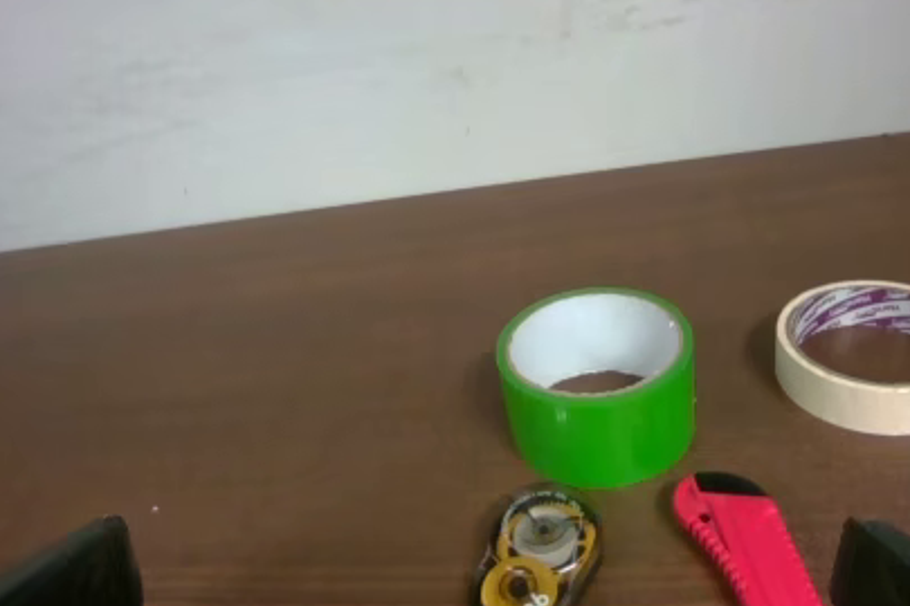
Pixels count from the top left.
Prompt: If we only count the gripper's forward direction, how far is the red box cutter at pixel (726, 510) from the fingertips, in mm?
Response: 151 millimeters

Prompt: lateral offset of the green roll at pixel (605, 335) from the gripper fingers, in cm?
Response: Right by 5.7 centimeters

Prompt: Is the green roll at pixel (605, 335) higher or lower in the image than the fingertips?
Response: Higher

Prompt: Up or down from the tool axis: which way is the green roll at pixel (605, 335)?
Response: Down

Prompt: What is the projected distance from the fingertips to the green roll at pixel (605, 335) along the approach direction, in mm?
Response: 262 millimeters

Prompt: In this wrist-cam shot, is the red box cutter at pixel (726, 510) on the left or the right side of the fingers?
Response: Right

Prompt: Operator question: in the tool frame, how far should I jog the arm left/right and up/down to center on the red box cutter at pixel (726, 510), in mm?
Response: Right by 90 millimeters, down by 126 millimeters

